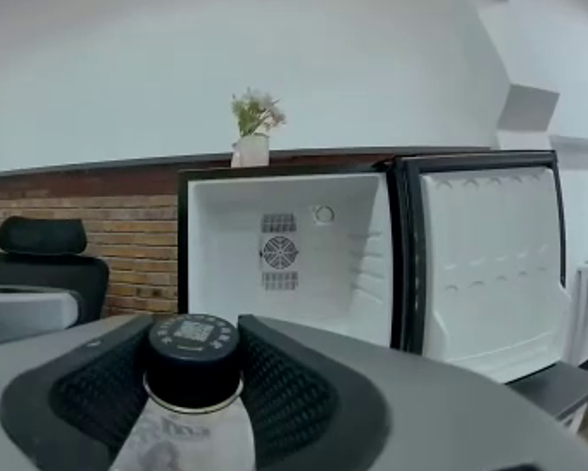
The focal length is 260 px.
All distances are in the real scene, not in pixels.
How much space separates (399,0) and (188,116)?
4.160ft

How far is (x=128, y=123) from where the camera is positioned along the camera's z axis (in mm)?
907

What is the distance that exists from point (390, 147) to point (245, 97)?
693mm

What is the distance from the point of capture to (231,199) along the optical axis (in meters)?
0.584

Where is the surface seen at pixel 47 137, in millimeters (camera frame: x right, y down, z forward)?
(-1186, -462, 833)

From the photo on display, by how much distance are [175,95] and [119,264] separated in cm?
83.3

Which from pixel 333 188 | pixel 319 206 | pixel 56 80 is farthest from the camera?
pixel 56 80

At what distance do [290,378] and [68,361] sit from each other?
0.067 metres

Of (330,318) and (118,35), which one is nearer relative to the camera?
(330,318)

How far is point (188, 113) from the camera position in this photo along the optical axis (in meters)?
0.950

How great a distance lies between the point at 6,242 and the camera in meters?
0.572

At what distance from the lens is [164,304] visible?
3.507 feet

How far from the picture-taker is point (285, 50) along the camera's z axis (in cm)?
100.7

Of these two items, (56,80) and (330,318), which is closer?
(330,318)

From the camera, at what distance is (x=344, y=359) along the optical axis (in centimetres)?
8.2

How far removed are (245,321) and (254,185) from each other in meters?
0.426

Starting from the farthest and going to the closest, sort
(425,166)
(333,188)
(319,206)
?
(319,206), (333,188), (425,166)

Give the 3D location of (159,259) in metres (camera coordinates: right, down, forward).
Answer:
(-0.583, 0.125, 1.059)

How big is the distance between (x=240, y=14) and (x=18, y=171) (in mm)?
1435

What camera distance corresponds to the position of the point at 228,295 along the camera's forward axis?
688mm

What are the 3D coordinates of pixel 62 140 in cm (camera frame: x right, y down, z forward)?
(-107.5, -43.3, 85.2)

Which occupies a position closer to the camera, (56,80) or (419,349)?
(419,349)

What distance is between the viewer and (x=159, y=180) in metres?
1.041
